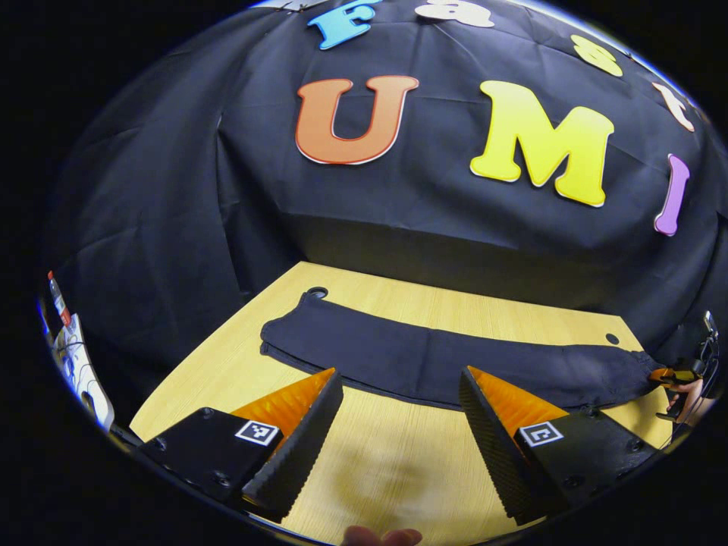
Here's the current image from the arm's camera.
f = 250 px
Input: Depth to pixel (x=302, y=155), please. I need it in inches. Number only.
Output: 21.5
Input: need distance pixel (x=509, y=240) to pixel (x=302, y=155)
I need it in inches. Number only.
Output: 22.3
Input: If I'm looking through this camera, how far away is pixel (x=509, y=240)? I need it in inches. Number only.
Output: 19.0
